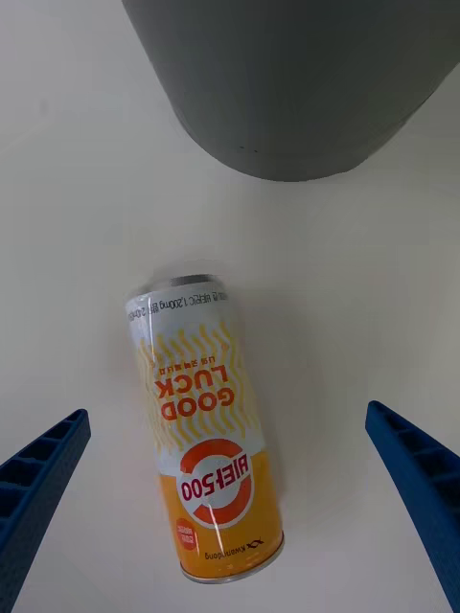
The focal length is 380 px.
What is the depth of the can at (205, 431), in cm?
16.3
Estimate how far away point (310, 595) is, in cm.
20.1
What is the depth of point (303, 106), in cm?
14.8
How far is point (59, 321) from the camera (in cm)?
22.5
